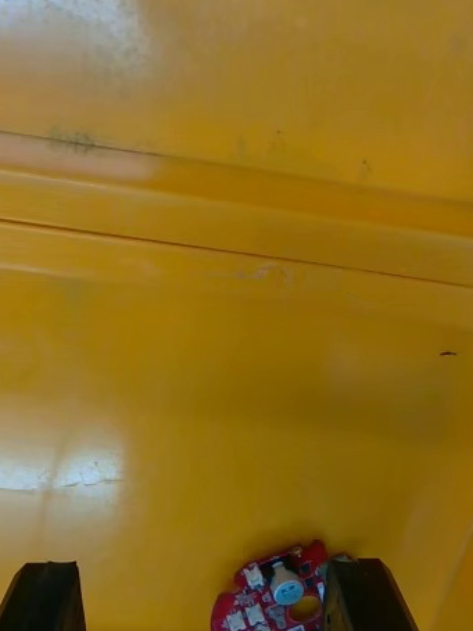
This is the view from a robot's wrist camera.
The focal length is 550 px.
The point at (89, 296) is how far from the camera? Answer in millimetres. 237 mm
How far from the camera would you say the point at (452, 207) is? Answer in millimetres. 234 mm
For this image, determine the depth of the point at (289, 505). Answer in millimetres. 286 mm
